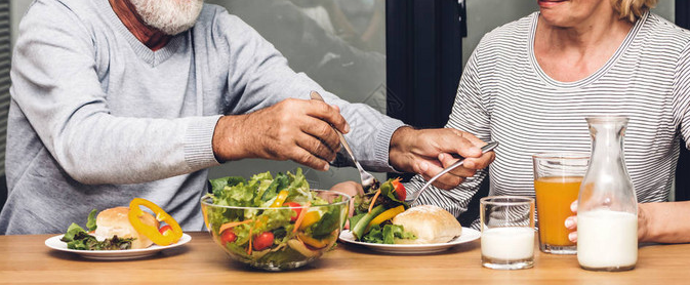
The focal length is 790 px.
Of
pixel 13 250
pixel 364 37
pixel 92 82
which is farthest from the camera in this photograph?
pixel 364 37

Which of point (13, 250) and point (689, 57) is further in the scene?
point (689, 57)

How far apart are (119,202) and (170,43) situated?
470mm

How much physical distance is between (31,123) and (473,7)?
5.35 feet

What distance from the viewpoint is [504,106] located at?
6.81 feet

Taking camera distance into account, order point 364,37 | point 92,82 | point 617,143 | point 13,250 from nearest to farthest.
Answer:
1. point 617,143
2. point 13,250
3. point 92,82
4. point 364,37

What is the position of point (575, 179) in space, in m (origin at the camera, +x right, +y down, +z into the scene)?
(0.39, 0.06, 1.35)

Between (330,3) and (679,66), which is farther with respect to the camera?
(330,3)

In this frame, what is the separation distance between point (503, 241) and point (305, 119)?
45 centimetres

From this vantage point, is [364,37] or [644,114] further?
[364,37]

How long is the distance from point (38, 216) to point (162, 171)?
0.60m

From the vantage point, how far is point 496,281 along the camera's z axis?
1197 mm

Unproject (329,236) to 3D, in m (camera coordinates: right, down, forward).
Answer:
(-0.02, 0.15, 1.26)

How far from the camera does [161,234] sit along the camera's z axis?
1422 mm

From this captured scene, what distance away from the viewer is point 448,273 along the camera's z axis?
125 cm

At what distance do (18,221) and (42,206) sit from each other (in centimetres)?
9

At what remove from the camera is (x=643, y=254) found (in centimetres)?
138

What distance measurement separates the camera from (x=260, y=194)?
1.28 metres

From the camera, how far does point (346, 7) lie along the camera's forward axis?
295 centimetres

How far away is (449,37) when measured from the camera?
2798mm

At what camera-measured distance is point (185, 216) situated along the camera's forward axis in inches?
83.2

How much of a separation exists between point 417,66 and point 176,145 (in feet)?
4.55

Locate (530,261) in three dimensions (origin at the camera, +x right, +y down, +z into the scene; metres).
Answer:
(0.30, 0.19, 1.27)
